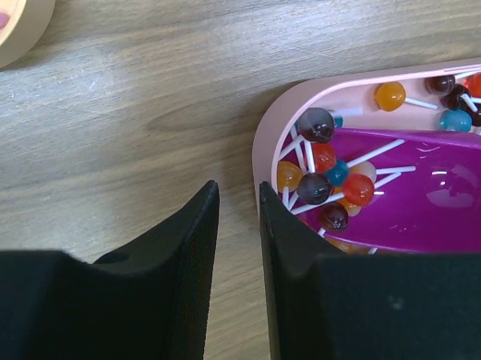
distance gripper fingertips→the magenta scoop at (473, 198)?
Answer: 11.7 cm
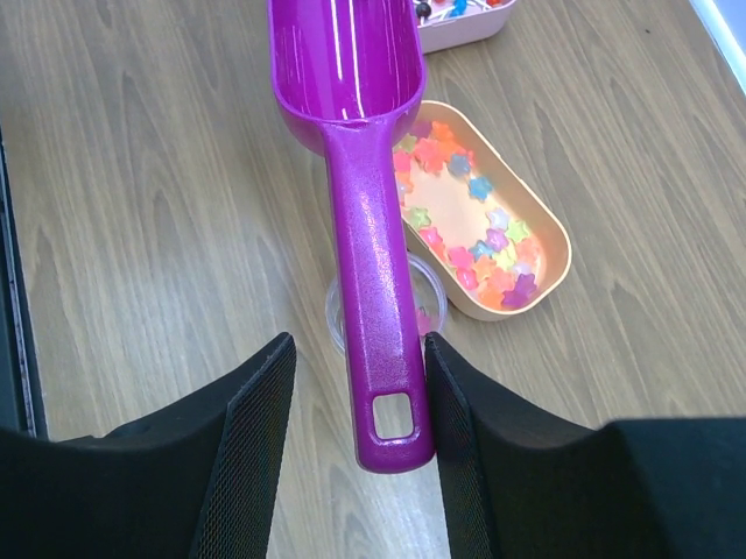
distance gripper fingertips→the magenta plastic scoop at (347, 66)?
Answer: 11.7 cm
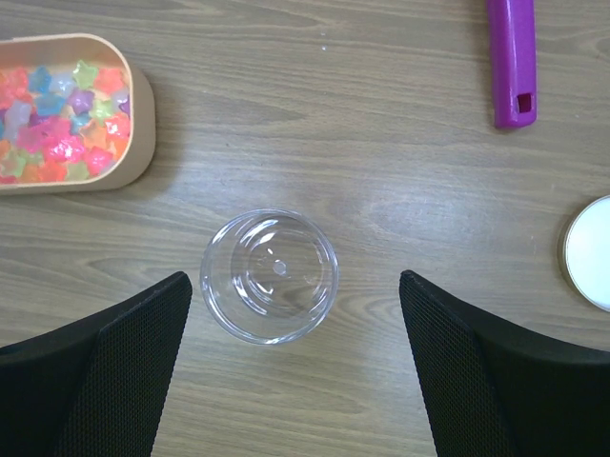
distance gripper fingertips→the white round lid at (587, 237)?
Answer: 23.5 cm
